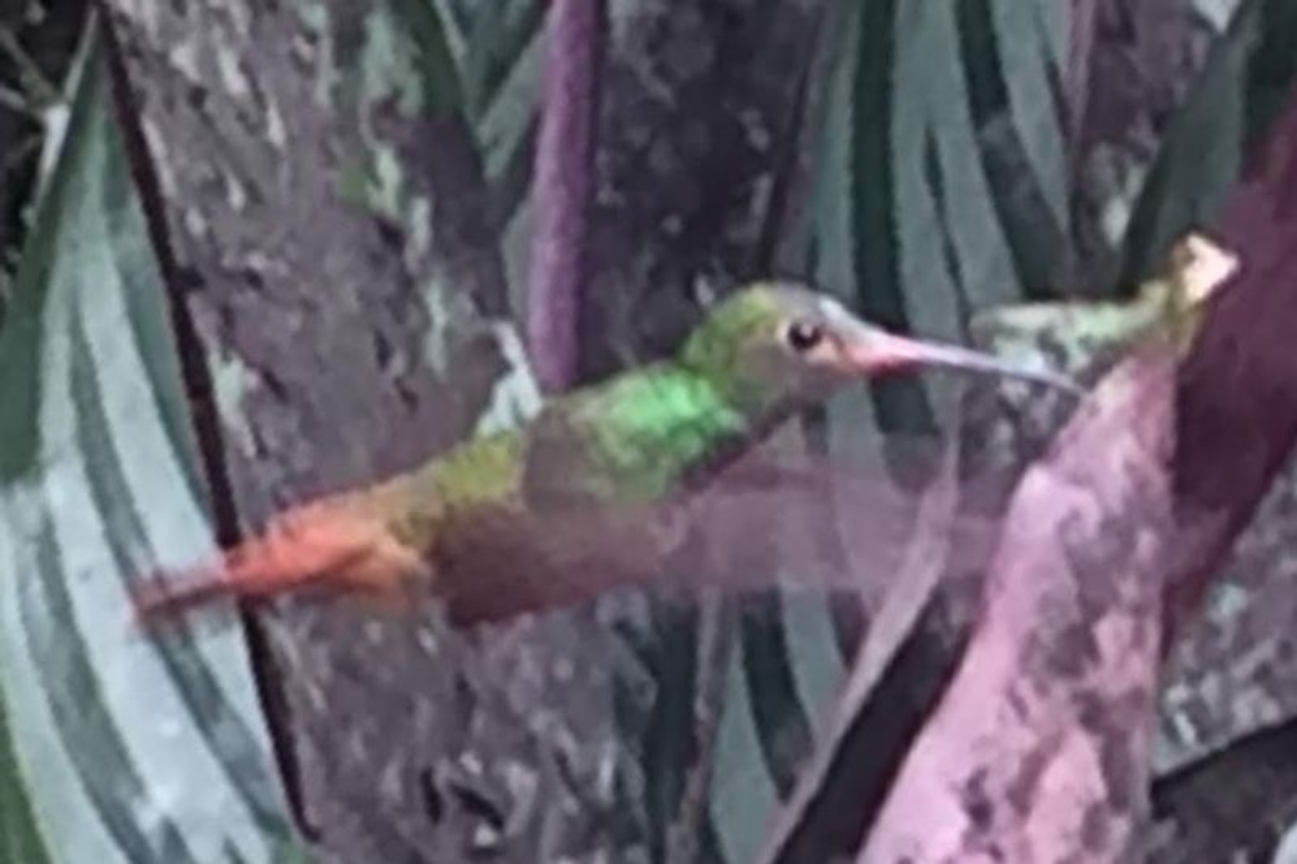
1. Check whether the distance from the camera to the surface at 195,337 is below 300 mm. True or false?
False.
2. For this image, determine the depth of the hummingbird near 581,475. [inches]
16.5 in.
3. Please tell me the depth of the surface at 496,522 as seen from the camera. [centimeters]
41.8 cm.
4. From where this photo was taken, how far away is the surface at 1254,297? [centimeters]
42.1 cm.
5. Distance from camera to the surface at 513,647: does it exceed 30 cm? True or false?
True.
